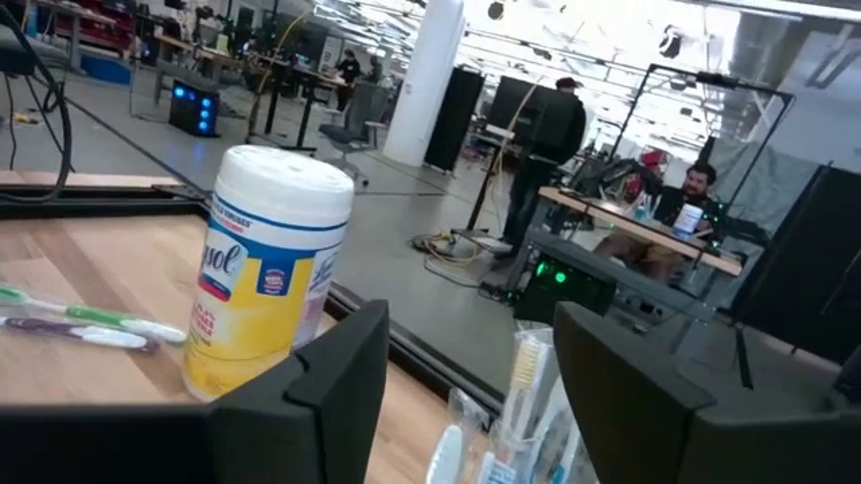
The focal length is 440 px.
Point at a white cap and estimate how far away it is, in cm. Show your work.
Pixel: (288, 187)
Edges: (219, 171), (351, 200)
Apparent size = sqrt((351 - 219)**2 + (200 - 171)**2) = 135 px
Actual size ~ 9.9 cm
Distance from the camera = focal length * actual size / apparent size = 440 * 9.9 / 135 = 32.3 cm
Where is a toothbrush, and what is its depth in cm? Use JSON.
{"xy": [121, 321], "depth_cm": 41.8}
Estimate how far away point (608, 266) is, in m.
2.895
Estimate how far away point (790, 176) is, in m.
3.989
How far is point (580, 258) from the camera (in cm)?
288.8
